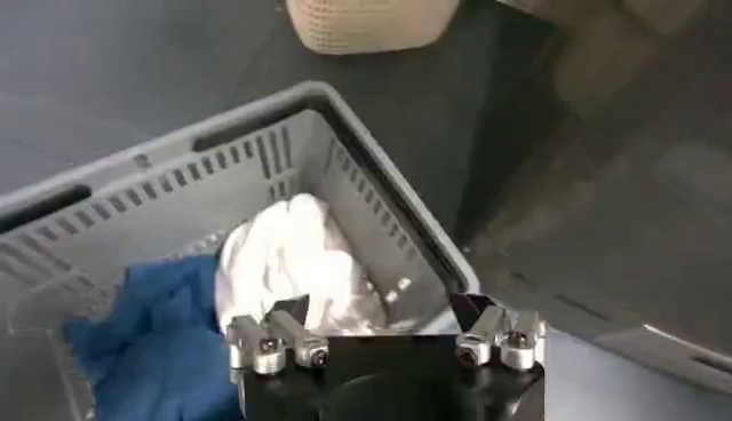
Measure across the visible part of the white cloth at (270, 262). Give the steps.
Actual size ≈ 20.3 cm
Edge pixels: (219, 261), (359, 265)
Apparent size = sqrt((359 - 219)^2 + (265 - 261)^2) = 140 px
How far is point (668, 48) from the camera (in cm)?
25.1
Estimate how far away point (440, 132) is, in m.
0.779
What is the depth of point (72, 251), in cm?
41.4
